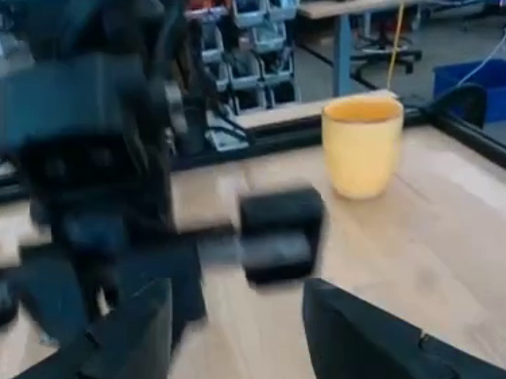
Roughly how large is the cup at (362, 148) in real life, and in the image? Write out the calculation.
True size ≈ 12.2 cm
Endpoints: (362, 95), (362, 198)
Size in pixels = 198 − 95 = 103 px
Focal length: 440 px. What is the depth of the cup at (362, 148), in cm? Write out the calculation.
Distance = focal length × true size / size in pixels = 440 × 12.2 / 103 = 52.1 cm
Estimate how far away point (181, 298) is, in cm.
17.9
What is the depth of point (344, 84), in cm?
255.8
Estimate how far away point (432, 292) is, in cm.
38.2
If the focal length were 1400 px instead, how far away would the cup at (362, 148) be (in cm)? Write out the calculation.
Distance = focal length × true size / size in pixels = 1400 × 12.2 / 103 = 165.8 cm
